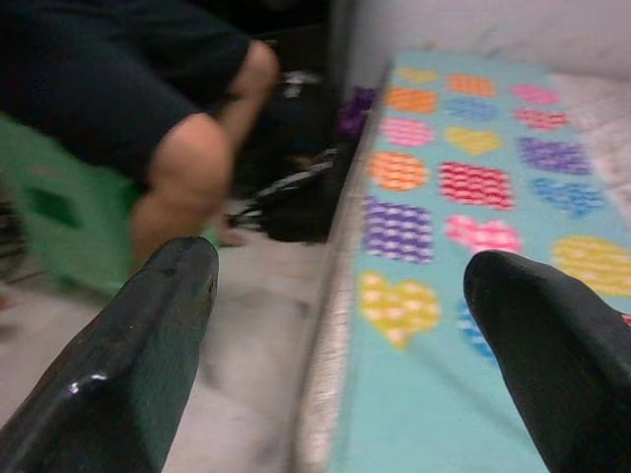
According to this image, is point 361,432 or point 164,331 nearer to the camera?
point 164,331

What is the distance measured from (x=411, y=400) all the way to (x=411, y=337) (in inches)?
3.40

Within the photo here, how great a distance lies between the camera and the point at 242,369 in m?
0.93

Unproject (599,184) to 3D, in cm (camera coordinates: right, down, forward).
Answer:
(57.9, -10.7, 81.9)

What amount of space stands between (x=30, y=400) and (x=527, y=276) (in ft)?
0.29

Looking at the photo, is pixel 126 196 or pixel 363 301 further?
pixel 126 196

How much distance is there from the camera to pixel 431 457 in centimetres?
40.8

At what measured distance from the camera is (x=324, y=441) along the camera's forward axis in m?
0.42

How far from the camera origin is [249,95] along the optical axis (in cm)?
97.6

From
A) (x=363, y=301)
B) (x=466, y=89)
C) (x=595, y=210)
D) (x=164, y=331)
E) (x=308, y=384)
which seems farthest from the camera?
(x=466, y=89)

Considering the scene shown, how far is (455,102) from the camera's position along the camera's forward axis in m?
1.07

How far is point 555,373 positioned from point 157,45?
92.2cm

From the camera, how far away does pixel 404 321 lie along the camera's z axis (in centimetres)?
53.6

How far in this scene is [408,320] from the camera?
53.8 cm

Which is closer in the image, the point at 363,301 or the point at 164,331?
the point at 164,331

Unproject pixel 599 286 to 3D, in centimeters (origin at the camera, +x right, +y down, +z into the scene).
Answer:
(42.6, 7.5, 60.3)

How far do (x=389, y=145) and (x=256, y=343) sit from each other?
0.57 metres

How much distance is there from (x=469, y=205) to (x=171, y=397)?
74.3 cm

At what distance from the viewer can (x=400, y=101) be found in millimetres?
1055

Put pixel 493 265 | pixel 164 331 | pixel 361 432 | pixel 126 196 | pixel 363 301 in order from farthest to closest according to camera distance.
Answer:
1. pixel 126 196
2. pixel 363 301
3. pixel 361 432
4. pixel 493 265
5. pixel 164 331

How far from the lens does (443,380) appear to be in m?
0.47

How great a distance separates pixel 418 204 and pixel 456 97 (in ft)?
1.73

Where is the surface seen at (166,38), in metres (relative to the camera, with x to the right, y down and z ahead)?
(-0.312, -0.406, 0.817)
